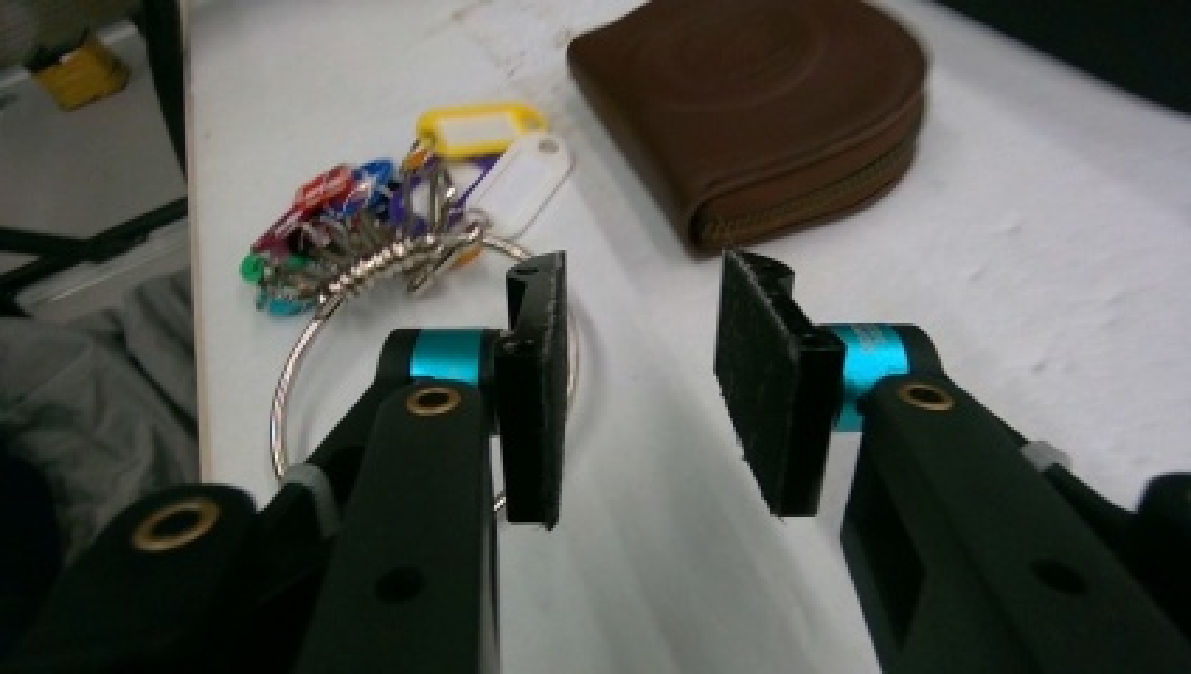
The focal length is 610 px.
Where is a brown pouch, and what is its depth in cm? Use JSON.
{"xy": [754, 94], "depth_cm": 16.9}
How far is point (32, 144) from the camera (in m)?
1.79
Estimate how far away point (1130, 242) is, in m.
0.15
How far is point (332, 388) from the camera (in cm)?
17.8
